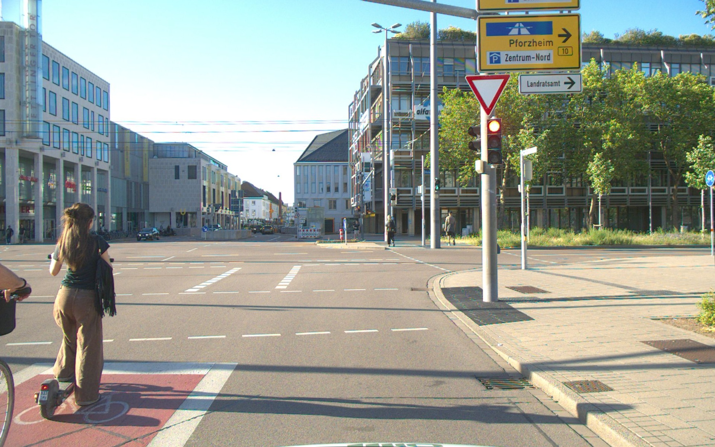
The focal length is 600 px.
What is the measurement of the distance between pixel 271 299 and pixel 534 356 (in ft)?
19.9

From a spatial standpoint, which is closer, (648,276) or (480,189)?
(648,276)

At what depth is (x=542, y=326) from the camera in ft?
27.8

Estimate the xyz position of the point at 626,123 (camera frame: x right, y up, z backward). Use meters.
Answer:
(24.92, 8.68, -56.97)

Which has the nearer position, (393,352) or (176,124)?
(393,352)

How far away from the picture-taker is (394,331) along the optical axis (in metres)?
8.36

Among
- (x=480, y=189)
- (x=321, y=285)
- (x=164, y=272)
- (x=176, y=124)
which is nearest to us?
(x=321, y=285)

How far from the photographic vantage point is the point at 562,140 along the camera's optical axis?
5688 centimetres

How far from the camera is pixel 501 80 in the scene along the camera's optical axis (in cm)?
1118

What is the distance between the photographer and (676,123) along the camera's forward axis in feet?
193

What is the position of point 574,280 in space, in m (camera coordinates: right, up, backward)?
(5.09, -1.39, -14.45)

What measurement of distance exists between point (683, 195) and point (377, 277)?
65485 mm

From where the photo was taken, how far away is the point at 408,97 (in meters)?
67.4

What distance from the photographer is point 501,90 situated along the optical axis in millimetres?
11201

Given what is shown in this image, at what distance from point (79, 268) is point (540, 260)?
19.9 metres

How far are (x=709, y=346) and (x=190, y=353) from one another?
588 cm

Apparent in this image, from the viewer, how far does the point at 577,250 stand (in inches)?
1101

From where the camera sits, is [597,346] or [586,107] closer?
[597,346]

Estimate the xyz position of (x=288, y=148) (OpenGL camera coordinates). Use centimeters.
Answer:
(-463, 422, -3700)

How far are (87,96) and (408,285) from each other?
2989 inches

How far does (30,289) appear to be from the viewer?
3197 mm

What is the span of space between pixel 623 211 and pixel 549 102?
26.2 meters

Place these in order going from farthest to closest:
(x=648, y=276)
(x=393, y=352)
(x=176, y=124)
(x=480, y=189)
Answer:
(x=480, y=189) > (x=176, y=124) > (x=648, y=276) > (x=393, y=352)
